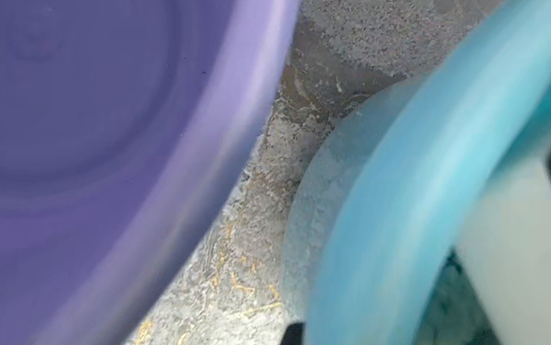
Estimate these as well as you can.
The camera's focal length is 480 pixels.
Input: I need the actual distance from the spot at pixel (204, 229) to the spot at pixel (205, 174), not the on-screen one.
Output: It's about 0.008 metres.
Input: Is distance camera to the spot at pixel (274, 83) smaller than 0.036 metres? Return a boolean.
Output: False
Input: Find the distance between the spot at pixel (178, 223) and the camera.
Output: Looks like 0.071 metres.
Input: If I'm looking through this camera, how far away is the spot at pixel (345, 18)?
Output: That's 0.246 metres.
Input: distance camera the spot at pixel (222, 53)
Output: That's 0.071 metres.
Input: Say the depth of the spot at pixel (204, 229).
Output: Depth: 0.074 metres.
Input: Can you tell how far the spot at pixel (401, 37) is from the camera?
Output: Estimated at 0.249 metres.
